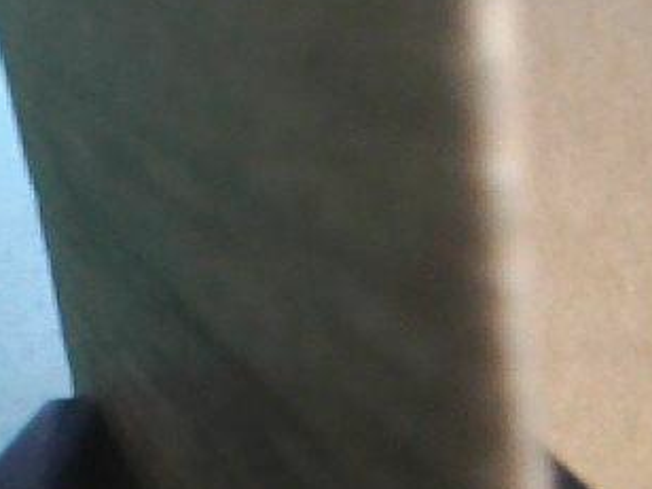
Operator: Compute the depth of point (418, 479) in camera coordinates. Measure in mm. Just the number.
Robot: 61
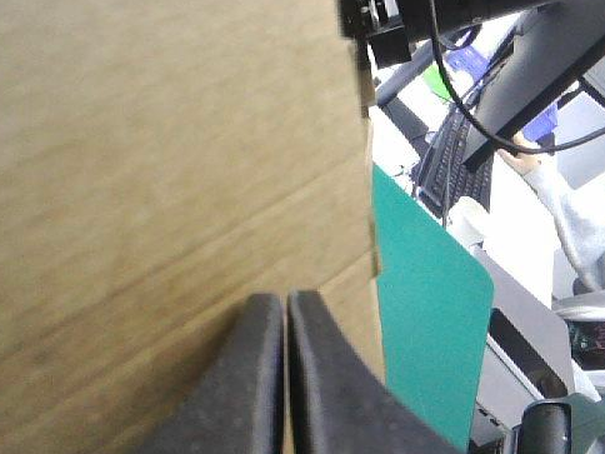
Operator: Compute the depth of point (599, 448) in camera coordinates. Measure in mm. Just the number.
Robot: 556
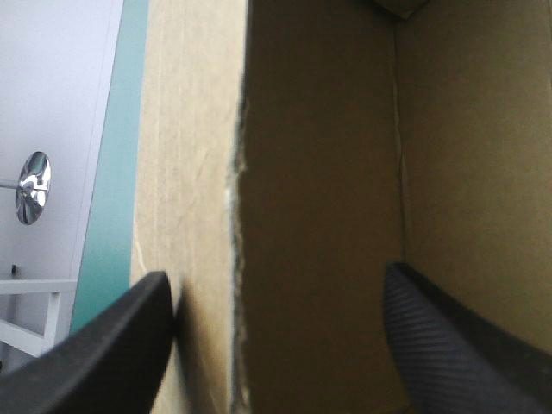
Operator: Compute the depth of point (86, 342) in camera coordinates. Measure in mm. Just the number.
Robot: 81
